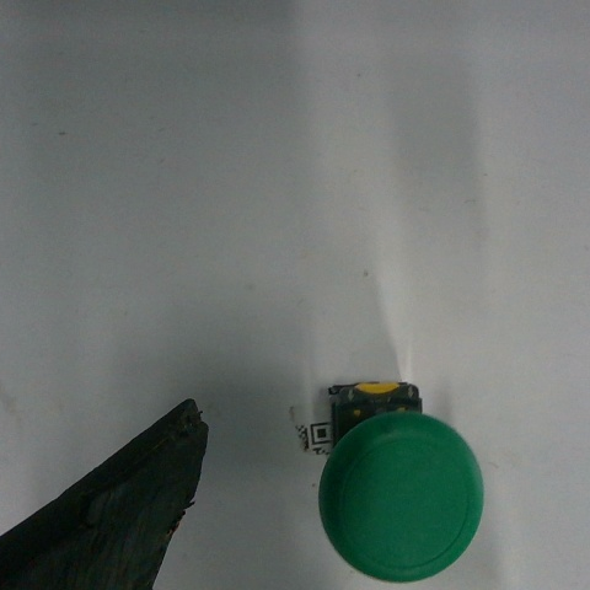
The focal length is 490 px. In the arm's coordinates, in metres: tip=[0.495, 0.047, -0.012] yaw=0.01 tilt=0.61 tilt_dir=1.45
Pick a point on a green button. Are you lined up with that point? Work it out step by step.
Green button: pixel (402, 495)
Going straight down, the gripper lands at: (399, 411)
Error right in the picture ≈ 0.000 m
Error up in the picture ≈ -0.019 m
Picture right, in the arm's axes = (cos(yaw), sin(yaw)) = (cos(0.01), sin(0.01)) = (1.000, 0.010)
Picture up, in the arm's axes = (-sin(yaw), cos(yaw)) = (-0.010, 1.000)
Move = error right × picture right + error up × picture up = 0.000 × (1.000, 0.010) + (-0.019) × (-0.010, 1.000) = (0.000, -0.019) m
Goal = tip + move = (0.495, 0.047) + (0.000, -0.019) = (0.495, 0.028) m
Length of the move = √(0.000² + (-0.019)²) = 0.019 m
Lined up (within 0.02 m)? 0.019 < 0.02, so yes
